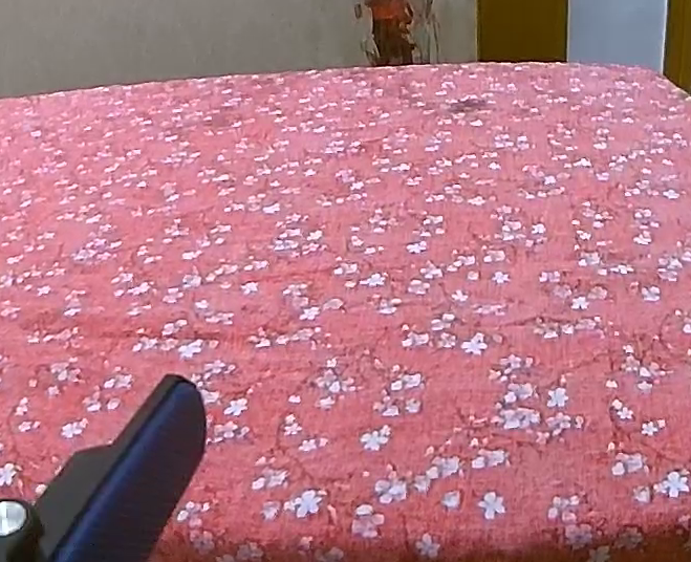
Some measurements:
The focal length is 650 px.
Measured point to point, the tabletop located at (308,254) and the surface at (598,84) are 39.6 centimetres apart.
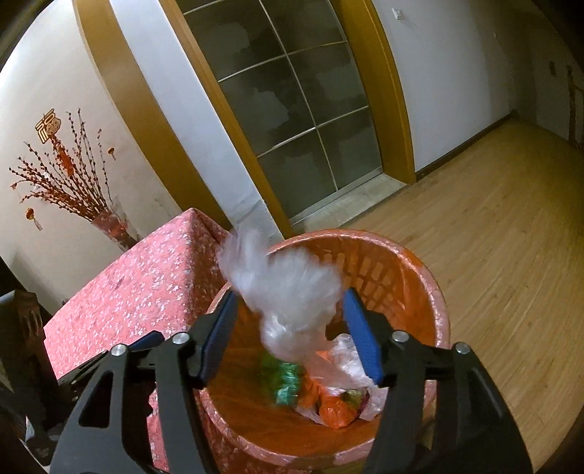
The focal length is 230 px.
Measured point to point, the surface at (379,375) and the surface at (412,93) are 157.6 centimetres apart.
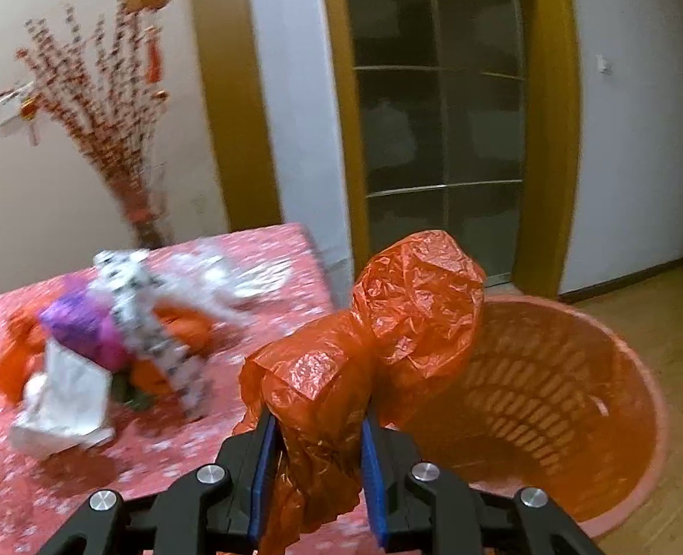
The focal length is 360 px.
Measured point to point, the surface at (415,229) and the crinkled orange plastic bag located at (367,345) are 147.9 centimetres apart.
